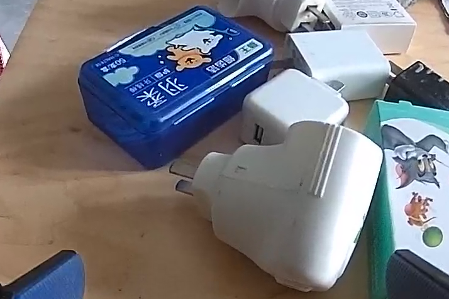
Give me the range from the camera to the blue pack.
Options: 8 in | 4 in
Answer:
8 in
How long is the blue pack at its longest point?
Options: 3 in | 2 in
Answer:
3 in
